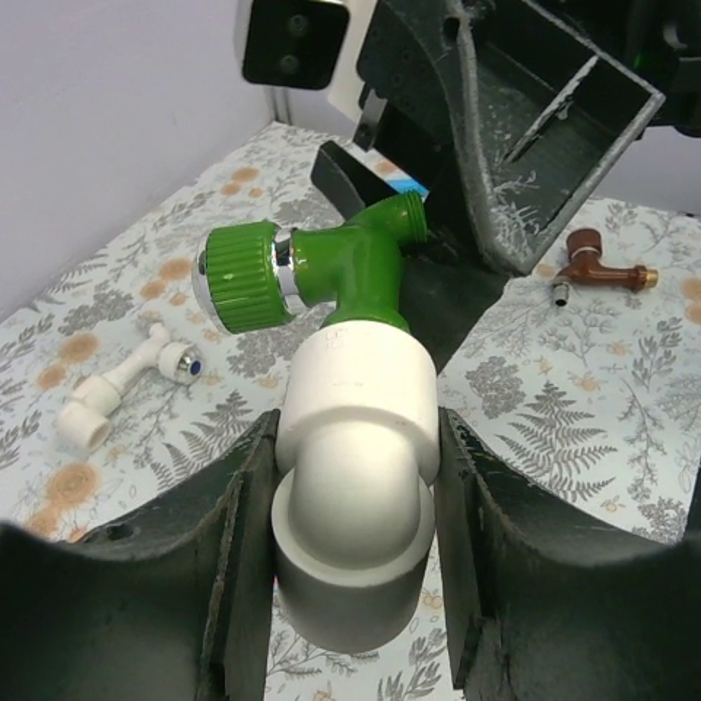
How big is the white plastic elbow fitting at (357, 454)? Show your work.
True size ~ 7.1 cm
Edge pixels: (344, 652), (366, 321)
Apparent size = sqrt((366 - 344)**2 + (652 - 321)**2) = 332 px
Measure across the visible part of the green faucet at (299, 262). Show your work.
True size ~ 6.8 cm
Edge pixels: (197, 263), (402, 262)
Apparent size = sqrt((402 - 197)**2 + (263 - 262)**2) = 205 px
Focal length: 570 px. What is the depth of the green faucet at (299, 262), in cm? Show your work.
Distance from the camera = focal length * true size / apparent size = 570 * 6.8 / 205 = 18.9 cm
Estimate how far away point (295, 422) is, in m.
0.118
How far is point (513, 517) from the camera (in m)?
0.080
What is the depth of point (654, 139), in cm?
71.7
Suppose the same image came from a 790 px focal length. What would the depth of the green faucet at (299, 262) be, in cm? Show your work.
Distance from the camera = focal length * true size / apparent size = 790 * 6.8 / 205 = 26.2 cm
